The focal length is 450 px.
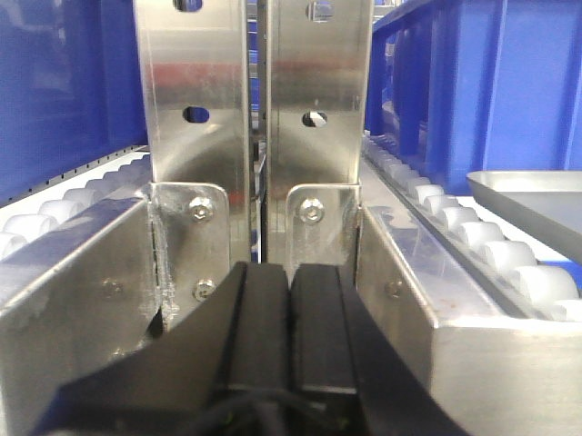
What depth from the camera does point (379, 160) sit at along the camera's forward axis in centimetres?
53.1

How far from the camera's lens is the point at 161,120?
0.720 feet

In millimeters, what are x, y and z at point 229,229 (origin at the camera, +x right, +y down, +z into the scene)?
(-27, 17, 241)

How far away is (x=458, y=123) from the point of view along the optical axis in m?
0.357

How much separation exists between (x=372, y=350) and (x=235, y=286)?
0.034 m

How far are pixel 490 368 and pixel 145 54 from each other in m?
0.184

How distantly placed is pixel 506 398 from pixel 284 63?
158 millimetres

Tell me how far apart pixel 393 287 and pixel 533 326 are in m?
0.056

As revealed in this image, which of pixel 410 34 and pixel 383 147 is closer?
pixel 410 34

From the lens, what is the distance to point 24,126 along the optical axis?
0.348 m

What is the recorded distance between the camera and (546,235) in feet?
0.893

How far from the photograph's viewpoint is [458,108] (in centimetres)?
35.3

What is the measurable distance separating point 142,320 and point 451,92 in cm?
28.0

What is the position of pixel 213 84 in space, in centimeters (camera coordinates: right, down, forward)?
(-3.2, -5.4, 21.3)

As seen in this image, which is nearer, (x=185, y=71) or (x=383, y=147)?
(x=185, y=71)

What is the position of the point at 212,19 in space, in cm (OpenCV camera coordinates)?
(-3.1, -8.0, 20.3)

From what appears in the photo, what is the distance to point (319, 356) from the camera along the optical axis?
0.078 m

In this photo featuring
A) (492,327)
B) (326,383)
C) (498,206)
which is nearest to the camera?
(326,383)

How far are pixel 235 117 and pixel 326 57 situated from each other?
0.051 m

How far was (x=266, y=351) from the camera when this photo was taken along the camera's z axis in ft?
0.263

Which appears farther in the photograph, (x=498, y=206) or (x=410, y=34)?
(x=410, y=34)

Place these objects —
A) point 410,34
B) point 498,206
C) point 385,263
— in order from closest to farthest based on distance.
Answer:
point 385,263 → point 498,206 → point 410,34

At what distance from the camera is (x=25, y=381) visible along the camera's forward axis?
13.9cm
